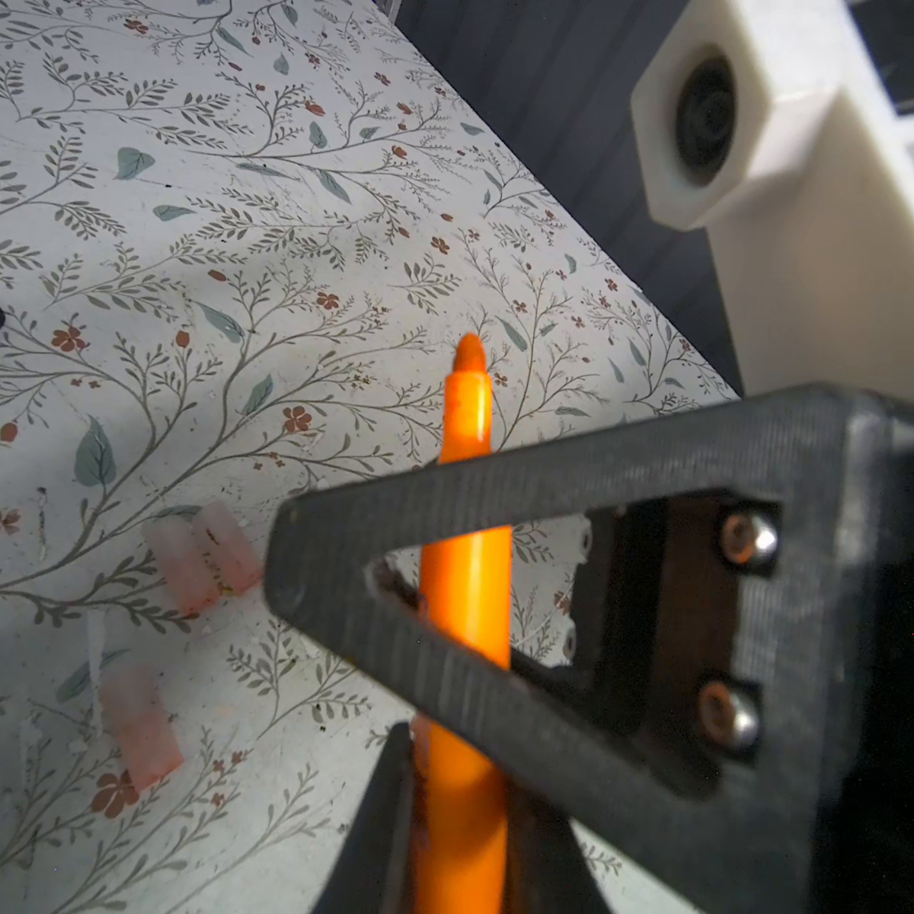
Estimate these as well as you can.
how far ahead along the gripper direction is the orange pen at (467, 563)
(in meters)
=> 0.007 m.
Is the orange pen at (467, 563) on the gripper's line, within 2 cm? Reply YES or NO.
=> NO.
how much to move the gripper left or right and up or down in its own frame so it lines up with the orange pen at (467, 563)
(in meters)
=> 0.003 m right, 0.035 m up.
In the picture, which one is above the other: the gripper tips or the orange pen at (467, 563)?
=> The orange pen at (467, 563).
